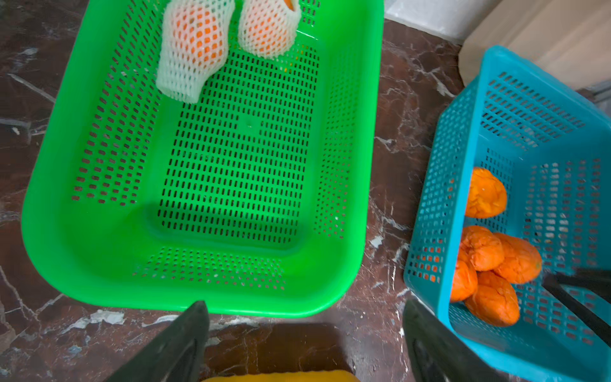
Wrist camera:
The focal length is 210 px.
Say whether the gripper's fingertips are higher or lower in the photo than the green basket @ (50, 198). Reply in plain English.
The gripper's fingertips are lower in the photo.

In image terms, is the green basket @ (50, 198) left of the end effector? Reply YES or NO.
YES

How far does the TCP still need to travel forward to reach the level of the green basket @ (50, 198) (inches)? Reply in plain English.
The forward distance from the fingertips along the approach axis to the green basket @ (50, 198) is 2.8 in.

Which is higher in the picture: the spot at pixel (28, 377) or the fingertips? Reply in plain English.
In the picture, the fingertips appear higher than the spot at pixel (28, 377).

